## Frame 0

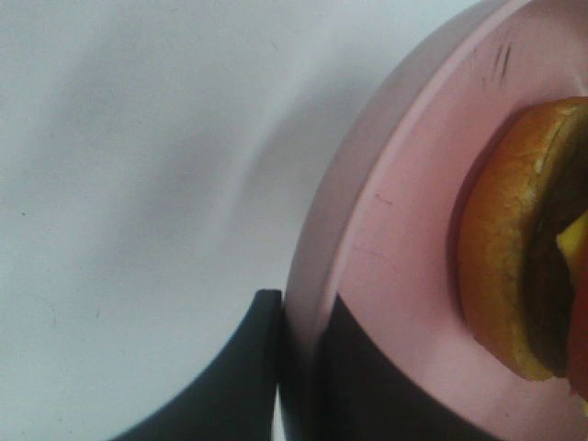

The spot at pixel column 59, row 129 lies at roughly 18.1cm from the camera.
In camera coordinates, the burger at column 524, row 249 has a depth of 13.6cm.
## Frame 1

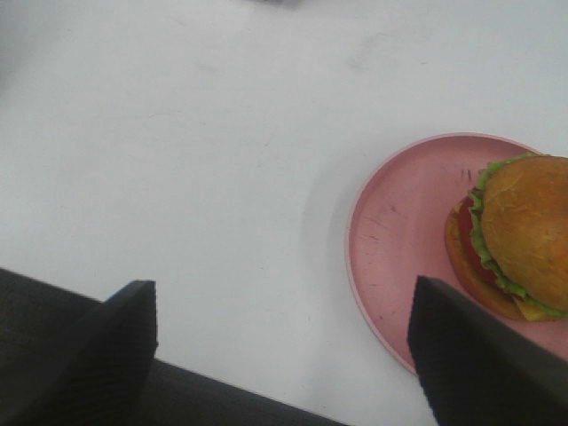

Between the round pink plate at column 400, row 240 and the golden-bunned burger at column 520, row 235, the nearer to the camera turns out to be the golden-bunned burger.
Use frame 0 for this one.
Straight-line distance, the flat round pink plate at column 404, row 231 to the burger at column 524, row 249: 3.5cm.
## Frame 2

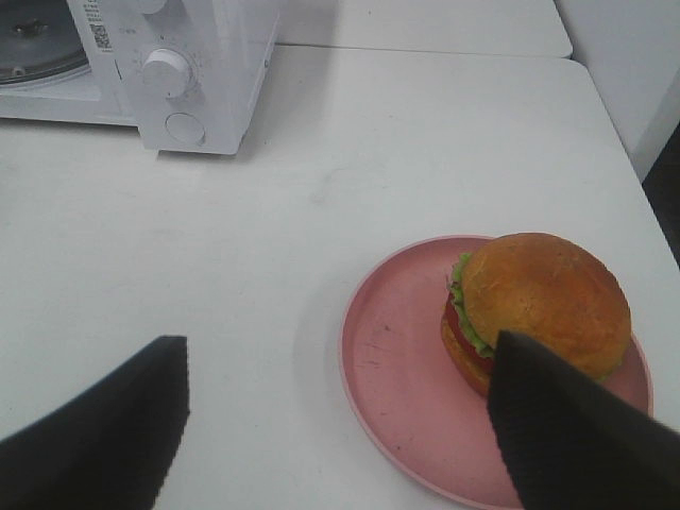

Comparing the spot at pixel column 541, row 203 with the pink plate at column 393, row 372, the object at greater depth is the spot at pixel column 541, row 203.
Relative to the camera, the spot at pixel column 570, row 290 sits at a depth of 31.5cm.
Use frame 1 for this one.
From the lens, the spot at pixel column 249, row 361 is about 31.5cm away.
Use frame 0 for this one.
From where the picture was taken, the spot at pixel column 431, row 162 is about 13.5cm away.
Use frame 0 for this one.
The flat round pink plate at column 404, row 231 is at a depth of 13.6cm.
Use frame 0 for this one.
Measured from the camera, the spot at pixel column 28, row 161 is 17.7cm away.
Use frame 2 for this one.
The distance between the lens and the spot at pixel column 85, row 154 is 54.8cm.
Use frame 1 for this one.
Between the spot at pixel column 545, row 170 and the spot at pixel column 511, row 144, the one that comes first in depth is the spot at pixel column 545, row 170.
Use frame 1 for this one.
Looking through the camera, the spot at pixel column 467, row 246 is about 31.2cm away.
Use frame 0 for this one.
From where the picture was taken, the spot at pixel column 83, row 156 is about 18.7cm away.
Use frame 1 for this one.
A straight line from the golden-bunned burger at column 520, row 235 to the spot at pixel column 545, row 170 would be 4.6cm long.
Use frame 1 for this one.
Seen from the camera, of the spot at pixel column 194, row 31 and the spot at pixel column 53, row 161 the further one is the spot at pixel column 194, row 31.
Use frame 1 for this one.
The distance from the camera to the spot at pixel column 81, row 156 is 37.4cm.
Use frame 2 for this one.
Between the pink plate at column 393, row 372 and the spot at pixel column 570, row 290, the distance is 13.4cm.
